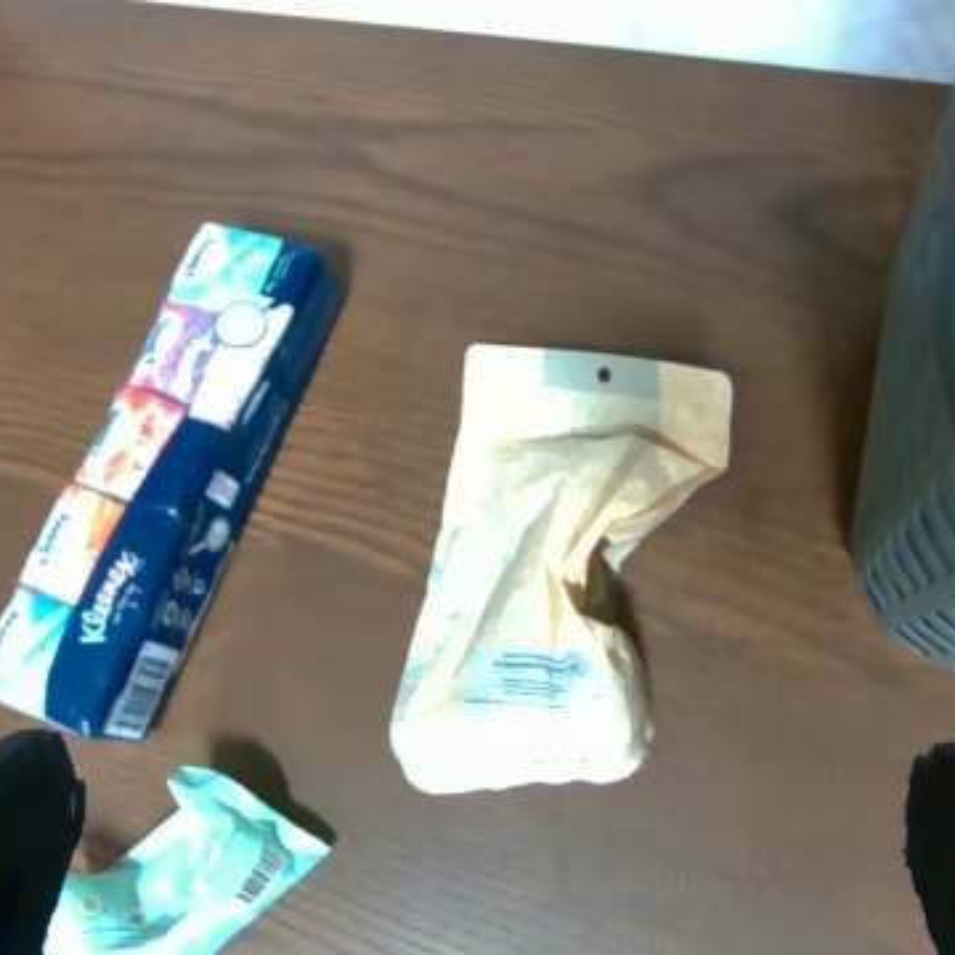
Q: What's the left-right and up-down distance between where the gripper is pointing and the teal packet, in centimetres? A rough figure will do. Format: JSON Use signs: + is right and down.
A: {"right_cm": -12, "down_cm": 24}
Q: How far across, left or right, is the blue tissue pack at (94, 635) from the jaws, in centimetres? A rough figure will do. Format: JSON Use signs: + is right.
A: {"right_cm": -18}
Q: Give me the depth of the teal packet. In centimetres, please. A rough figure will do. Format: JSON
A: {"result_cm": 38}
